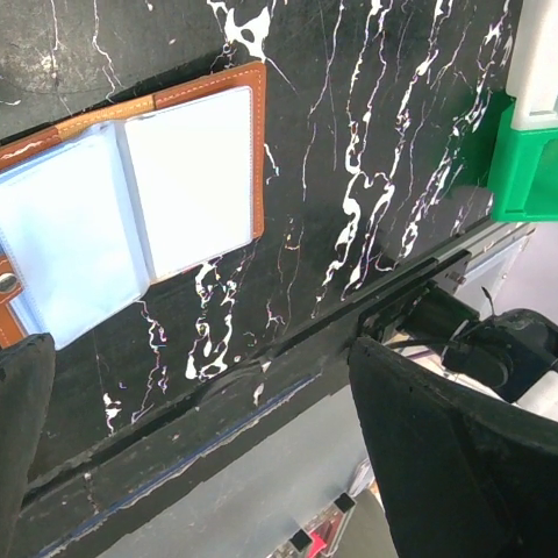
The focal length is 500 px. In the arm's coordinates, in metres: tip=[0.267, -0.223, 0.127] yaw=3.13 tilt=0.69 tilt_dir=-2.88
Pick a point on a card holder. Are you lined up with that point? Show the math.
Card holder: pixel (73, 215)
Going straight down, the gripper lands at: (57, 208)
Error right in the picture ≈ 0.006 m
Error up in the picture ≈ -0.006 m
Picture right, in the arm's axes = (cos(yaw), sin(yaw)) = (cos(3.13), sin(3.13)) = (-1.000, 0.012)
Picture up, in the arm's axes = (-sin(yaw), cos(yaw)) = (-0.012, -1.000)
Move = error right * picture right + error up * picture up = 0.006 * (-1.000, 0.012) + (-0.006) * (-0.012, -1.000) = (-0.006, 0.006) m
New position = tip + move = (0.267, -0.223) + (-0.006, 0.006) = (0.261, -0.217) m
Distance to move = sqrt((-0.006)^2 + 0.006^2) = 0.008 m
Lined up (within 0.02 m)? 0.008 < 0.02, so yes
